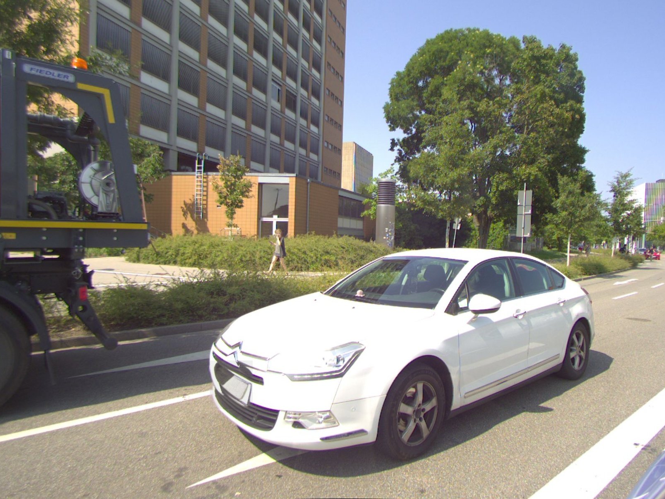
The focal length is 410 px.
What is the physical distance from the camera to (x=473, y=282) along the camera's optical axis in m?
4.17

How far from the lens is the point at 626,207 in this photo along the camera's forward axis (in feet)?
94.1

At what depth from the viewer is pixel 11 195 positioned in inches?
211

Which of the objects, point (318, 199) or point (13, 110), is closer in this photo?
point (13, 110)

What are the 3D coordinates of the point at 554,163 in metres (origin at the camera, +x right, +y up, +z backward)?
(18.57, 6.88, -33.80)

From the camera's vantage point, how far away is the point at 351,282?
15.1 feet

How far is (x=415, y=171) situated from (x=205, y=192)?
1753 cm

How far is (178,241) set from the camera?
62.9 feet

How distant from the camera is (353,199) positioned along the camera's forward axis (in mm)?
34053

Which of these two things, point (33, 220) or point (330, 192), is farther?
point (330, 192)

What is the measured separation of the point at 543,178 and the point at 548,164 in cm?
724

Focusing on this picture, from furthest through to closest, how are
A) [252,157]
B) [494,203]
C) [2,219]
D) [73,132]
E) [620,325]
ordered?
1. [252,157]
2. [494,203]
3. [620,325]
4. [73,132]
5. [2,219]

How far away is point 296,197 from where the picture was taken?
25.4 m

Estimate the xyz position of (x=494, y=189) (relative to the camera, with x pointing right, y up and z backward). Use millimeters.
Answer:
(11970, 4226, -29941)

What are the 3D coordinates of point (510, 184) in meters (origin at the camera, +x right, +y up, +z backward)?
(12.56, 4.40, -28.69)

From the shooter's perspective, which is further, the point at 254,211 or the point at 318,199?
the point at 318,199

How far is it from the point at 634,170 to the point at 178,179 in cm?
3161

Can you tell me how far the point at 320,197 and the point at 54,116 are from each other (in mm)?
23162

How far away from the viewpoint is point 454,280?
351 cm

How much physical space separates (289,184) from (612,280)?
17.5 metres

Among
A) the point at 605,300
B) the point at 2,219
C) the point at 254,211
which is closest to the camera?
the point at 2,219

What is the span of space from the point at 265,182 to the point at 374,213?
23.6ft

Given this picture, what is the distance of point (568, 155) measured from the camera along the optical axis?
30.1m
